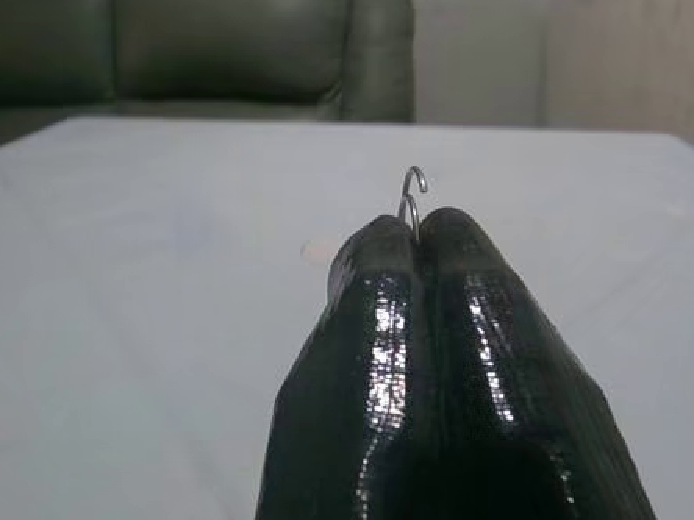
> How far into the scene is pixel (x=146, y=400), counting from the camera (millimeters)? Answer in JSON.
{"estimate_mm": 268}
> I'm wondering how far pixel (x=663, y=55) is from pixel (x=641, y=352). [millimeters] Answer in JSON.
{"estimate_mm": 774}
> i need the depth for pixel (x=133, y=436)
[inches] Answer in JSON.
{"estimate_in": 9.7}
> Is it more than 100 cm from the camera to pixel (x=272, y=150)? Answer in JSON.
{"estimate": false}
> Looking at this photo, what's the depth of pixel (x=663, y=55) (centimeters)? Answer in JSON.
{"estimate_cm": 91.4}
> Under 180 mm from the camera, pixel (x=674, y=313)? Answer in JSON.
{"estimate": false}
